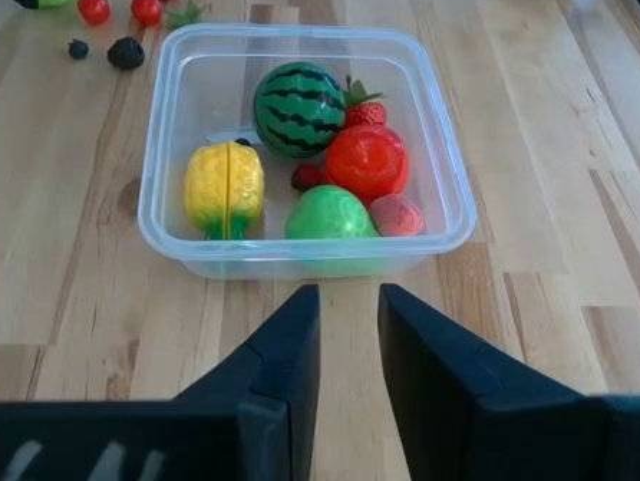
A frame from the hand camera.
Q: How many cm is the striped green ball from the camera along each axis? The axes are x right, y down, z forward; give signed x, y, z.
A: (-0.6, -7.1, 29.9)
